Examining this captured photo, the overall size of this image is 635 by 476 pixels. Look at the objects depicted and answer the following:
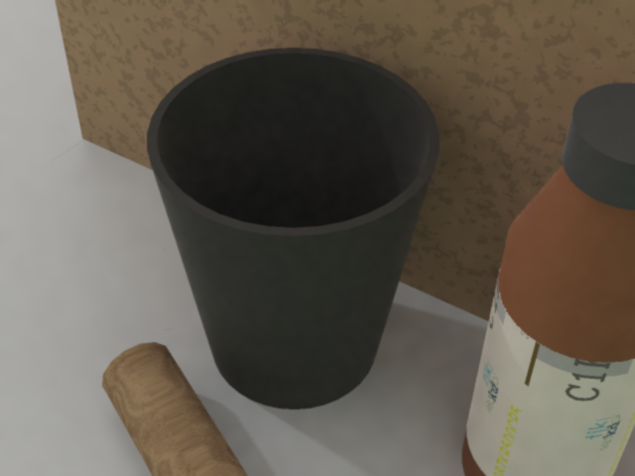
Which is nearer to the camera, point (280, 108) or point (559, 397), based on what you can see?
point (559, 397)

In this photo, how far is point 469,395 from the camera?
345 millimetres

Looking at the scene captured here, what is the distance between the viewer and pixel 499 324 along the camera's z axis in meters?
0.27

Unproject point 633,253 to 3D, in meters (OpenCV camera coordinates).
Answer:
(0.073, 0.004, 0.231)

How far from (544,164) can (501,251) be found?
0.04m

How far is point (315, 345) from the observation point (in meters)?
0.31

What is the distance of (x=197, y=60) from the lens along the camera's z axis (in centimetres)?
36.5

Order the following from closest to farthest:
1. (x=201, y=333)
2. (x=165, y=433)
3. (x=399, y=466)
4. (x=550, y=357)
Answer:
(x=550, y=357) → (x=165, y=433) → (x=399, y=466) → (x=201, y=333)

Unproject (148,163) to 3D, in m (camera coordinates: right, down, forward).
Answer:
(-0.071, -0.032, 0.422)

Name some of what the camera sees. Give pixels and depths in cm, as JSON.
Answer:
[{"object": "cup", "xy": [293, 173], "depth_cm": 34.7}]

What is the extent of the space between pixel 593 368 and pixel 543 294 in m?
0.03

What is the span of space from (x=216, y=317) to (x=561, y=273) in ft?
0.38

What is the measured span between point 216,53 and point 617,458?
7.53 inches

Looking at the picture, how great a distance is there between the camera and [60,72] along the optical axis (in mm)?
471

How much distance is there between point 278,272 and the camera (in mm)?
275

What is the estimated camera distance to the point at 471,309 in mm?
369

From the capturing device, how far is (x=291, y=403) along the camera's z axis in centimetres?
33.6

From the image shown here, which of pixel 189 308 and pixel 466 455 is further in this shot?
pixel 189 308
